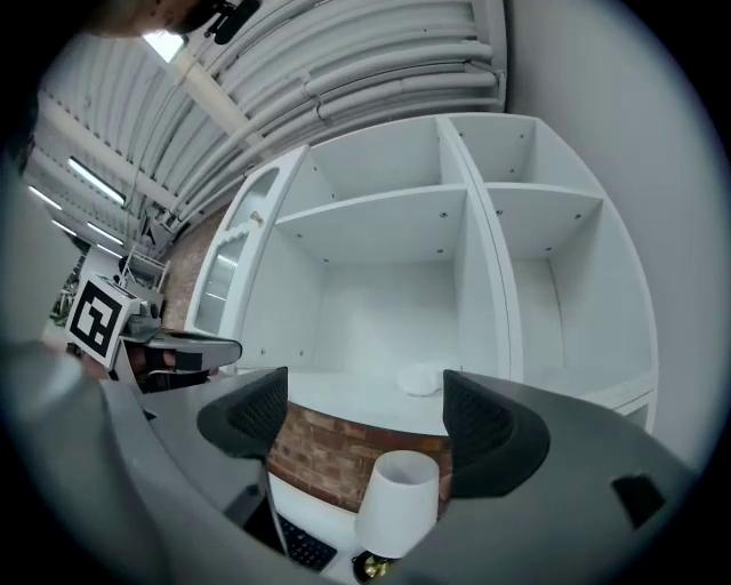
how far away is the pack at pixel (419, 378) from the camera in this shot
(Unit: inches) 10.3
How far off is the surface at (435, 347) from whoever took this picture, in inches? 14.9
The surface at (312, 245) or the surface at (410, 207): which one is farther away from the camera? surface at (312, 245)
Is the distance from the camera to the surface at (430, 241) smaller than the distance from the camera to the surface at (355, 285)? Yes
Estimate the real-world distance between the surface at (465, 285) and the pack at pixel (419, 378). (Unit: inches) 7.4
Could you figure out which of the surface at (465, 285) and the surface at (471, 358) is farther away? surface at (465, 285)
